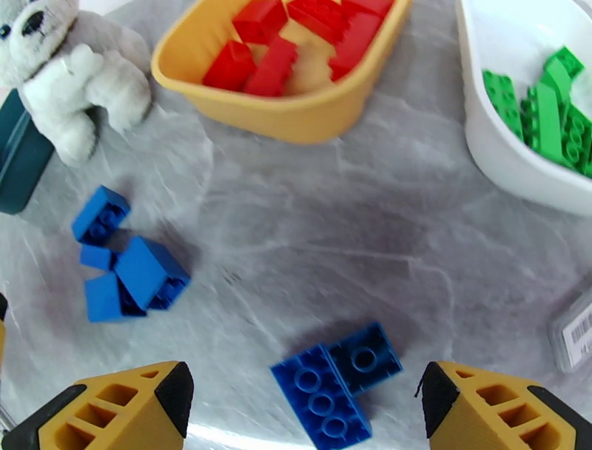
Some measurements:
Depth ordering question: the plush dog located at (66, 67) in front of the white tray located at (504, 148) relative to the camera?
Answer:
no
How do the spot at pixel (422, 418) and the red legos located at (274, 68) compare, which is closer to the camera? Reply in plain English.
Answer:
Comparing how far the spot at pixel (422, 418) and the red legos located at (274, 68) are from the camera, the nearer is the spot at pixel (422, 418).
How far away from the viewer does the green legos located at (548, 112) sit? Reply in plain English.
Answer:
In this image, the depth of the green legos located at (548, 112) is roughly 5.9 in.
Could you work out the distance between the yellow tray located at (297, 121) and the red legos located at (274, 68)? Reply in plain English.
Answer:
The actual distance between the yellow tray located at (297, 121) and the red legos located at (274, 68) is close to 2.3 in.
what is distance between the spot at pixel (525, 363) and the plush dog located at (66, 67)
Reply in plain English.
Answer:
A string stretched from the spot at pixel (525, 363) to the plush dog located at (66, 67) would measure 15.9 in.
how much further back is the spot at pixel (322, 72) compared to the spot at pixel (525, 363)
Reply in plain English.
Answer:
Relative to the spot at pixel (525, 363), the spot at pixel (322, 72) is further back by 2.9 in.
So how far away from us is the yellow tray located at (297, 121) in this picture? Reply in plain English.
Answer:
The depth at the yellow tray located at (297, 121) is 6.7 in.
